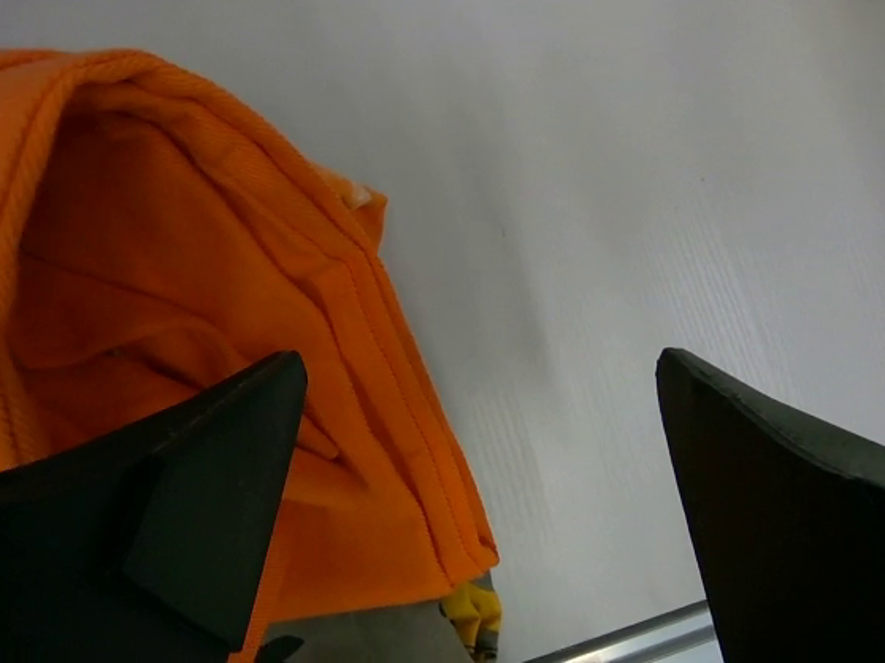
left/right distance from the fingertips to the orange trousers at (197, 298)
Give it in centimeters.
left by 9.5 centimeters

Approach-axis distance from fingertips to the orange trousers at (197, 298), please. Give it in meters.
0.048 meters

